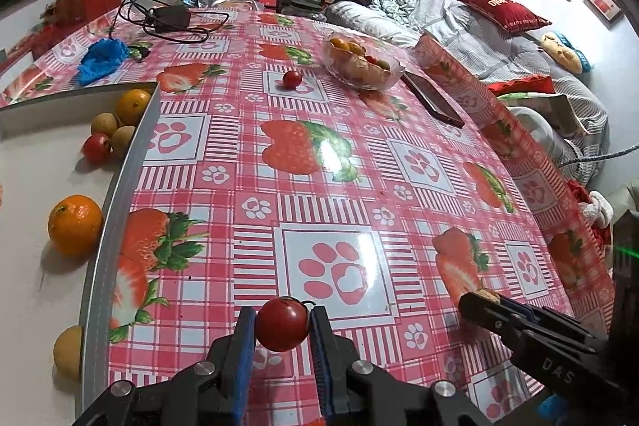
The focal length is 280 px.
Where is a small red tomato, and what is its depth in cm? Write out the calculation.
Location: (283, 322)
Edge pixels: (277, 352), (287, 296)
Size in pixels = √((287 - 277)² + (352 - 296)²) = 57 px
True size ≈ 2.4 cm
Depth = focal length · true size / size in pixels = 280 · 2.4 / 57 = 11.8 cm
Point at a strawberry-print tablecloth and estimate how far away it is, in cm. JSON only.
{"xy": [333, 190], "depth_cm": 20.6}
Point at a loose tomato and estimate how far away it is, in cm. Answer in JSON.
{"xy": [292, 79], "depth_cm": 27.2}
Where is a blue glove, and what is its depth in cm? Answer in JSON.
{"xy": [101, 57], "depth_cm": 25.5}
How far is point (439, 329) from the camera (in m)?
0.161
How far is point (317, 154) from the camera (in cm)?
22.6
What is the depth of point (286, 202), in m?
0.191
